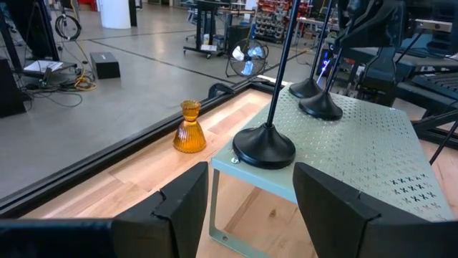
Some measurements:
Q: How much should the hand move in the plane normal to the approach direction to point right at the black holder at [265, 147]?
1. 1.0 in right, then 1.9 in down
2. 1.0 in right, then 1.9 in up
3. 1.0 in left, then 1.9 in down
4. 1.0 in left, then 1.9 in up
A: 1
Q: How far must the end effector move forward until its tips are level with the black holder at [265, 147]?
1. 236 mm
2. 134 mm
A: 2
